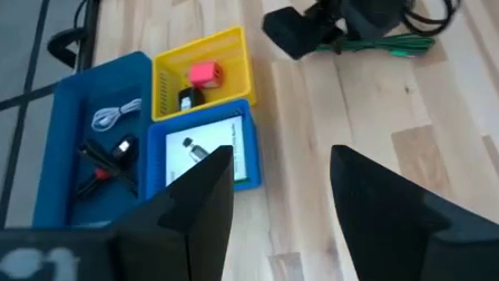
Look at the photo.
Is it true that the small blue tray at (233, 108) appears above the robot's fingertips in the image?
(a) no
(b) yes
b
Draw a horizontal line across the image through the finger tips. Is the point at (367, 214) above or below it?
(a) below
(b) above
a
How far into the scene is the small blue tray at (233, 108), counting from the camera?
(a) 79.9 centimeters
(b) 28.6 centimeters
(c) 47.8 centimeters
c
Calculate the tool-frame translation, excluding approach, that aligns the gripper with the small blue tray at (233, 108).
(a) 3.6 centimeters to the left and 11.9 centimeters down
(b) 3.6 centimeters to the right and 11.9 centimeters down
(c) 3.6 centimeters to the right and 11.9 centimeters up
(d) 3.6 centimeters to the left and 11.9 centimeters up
a
